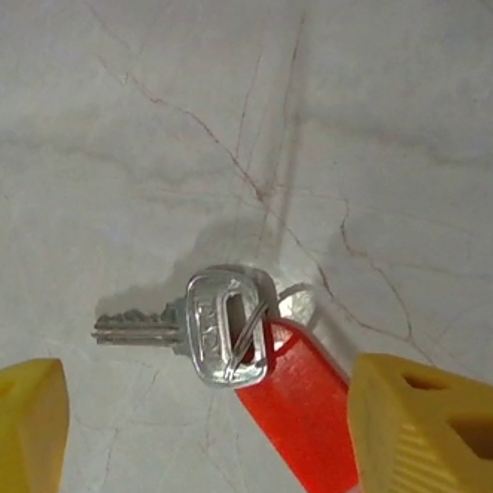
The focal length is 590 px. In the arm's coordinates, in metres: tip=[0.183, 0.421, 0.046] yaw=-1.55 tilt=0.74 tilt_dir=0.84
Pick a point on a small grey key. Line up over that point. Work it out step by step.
Small grey key: pixel (204, 326)
Going straight down, the gripper lands at: (292, 343)
Offset right in the picture: about -0.021 m
Offset up in the picture: about 0.000 m
Picture right, in the arm's axes = (cos(yaw), sin(yaw)) = (cos(-1.55), sin(-1.55)) = (0.021, -1.000)
Picture up, in the arm's axes = (-sin(yaw), cos(yaw)) = (1.000, 0.021)
Move = offset right * picture right + offset up * picture up = -0.021 * (0.021, -1.000) + 0.000 * (1.000, 0.021) = (0.000, 0.021) m
New position = tip + move = (0.183, 0.421) + (0.000, 0.021) = (0.183, 0.442) m
Distance to move = sqrt(0.000^2 + 0.021^2) = 0.021 m
Lined up before moving (within 0.02 m)? 0.021 >= 0.02, so no
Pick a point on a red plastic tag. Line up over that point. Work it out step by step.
Red plastic tag: pixel (301, 405)
Going straight down, the gripper lands at: (292, 343)
Offset right in the picture: about 0.002 m
Offset up in the picture: about -0.013 m
Picture right, in the arm's axes = (cos(yaw), sin(yaw)) = (cos(-1.55), sin(-1.55)) = (0.021, -1.000)
Picture up, in the arm's axes = (-sin(yaw), cos(yaw)) = (1.000, 0.021)
Move = offset right * picture right + offset up * picture up = 0.002 * (0.021, -1.000) + (-0.013) * (1.000, 0.021) = (-0.013, -0.002) m
New position = tip + move = (0.183, 0.421) + (-0.013, -0.002) = (0.170, 0.419) m
Distance to move = sqrt((-0.013)^2 + (-0.002)^2) = 0.013 m
Lined up before moving (within 0.02 m)? 0.013 < 0.02, so yes
